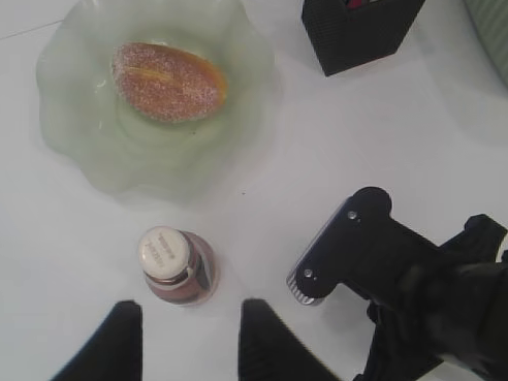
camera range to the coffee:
12.2in
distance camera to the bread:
17.7in
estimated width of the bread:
2.6in
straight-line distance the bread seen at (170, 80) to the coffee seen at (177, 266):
8.0in
